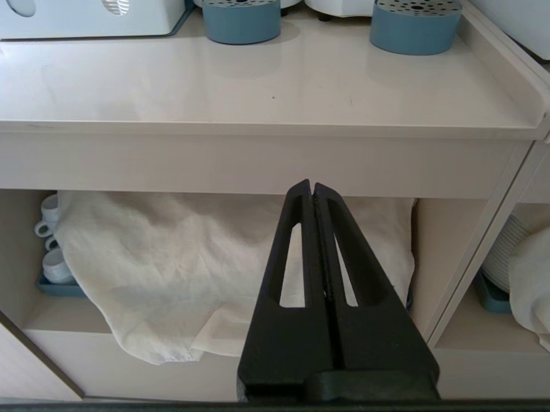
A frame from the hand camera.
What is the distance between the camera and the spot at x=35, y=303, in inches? 32 in
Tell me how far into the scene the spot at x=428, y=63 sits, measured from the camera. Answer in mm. 488 mm
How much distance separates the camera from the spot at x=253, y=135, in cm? 40 cm
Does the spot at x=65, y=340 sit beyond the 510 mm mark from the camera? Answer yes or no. Yes
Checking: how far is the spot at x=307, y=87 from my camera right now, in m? 0.45 m
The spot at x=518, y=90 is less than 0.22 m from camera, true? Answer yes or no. No
